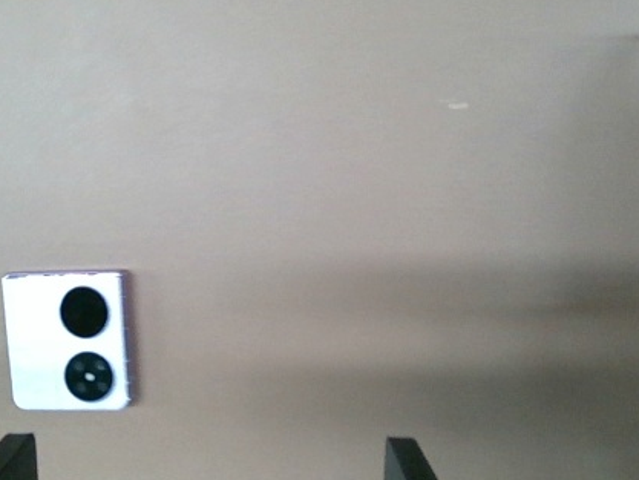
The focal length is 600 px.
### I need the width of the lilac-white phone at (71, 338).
7.8 cm

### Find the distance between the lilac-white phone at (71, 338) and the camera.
36.5 cm

